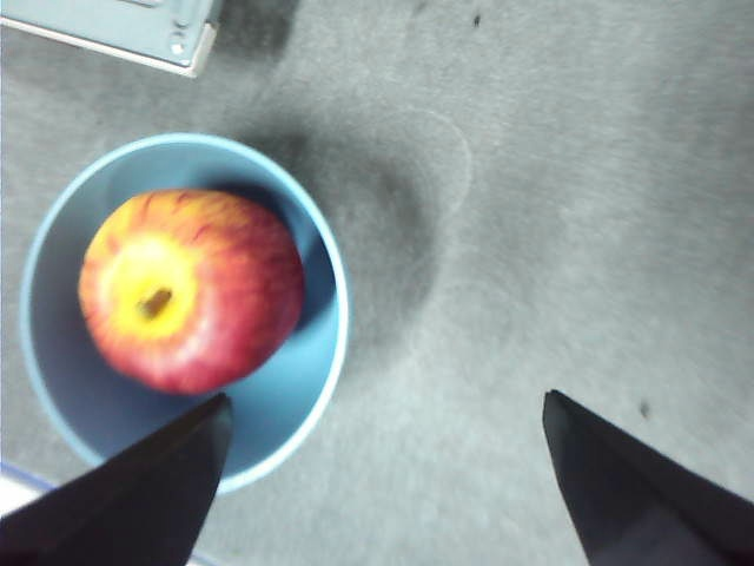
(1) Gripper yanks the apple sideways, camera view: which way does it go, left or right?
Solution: right
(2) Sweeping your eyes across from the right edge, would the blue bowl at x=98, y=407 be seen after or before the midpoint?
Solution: after
